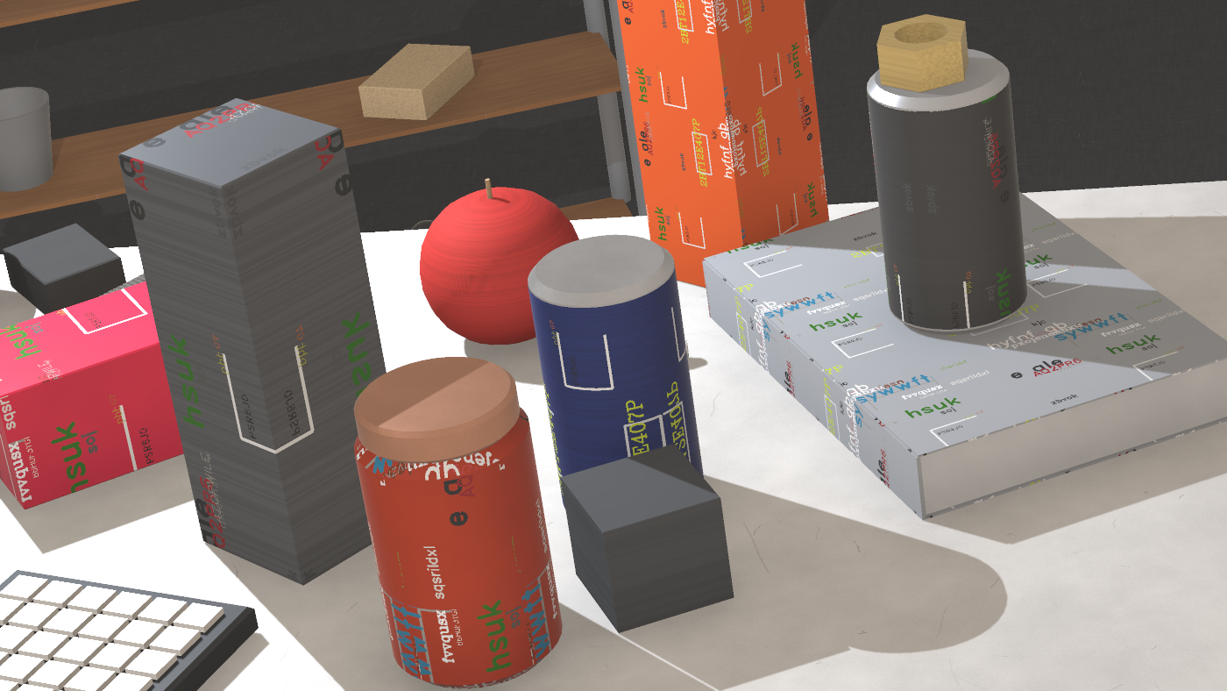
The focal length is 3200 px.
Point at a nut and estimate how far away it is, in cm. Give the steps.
Position in the image: (923, 53)
Edge pixels: (878, 57), (967, 49)
Span in the image = √((967 − 878)² + (57 − 49)²) = 89 px
Physical span ≈ 4.1 cm
Distance = focal length × physical span / span in the image = 3200 × 4.1 / 89 = 147.4 cm
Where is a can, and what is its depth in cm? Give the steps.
Position in the image: (613, 352)
Edge pixels: (595, 237), (630, 456)
Span in the image = √((630 − 595)² + (456 − 237)²) = 222 px
Physical span ≈ 10.0 cm
Distance = focal length × physical span / span in the image = 3200 × 10.0 / 222 = 144.1 cm
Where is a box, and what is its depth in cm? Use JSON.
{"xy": [62, 268], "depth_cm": 173.5}
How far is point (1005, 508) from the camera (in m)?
1.430
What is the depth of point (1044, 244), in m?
1.584
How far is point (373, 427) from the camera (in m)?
1.309
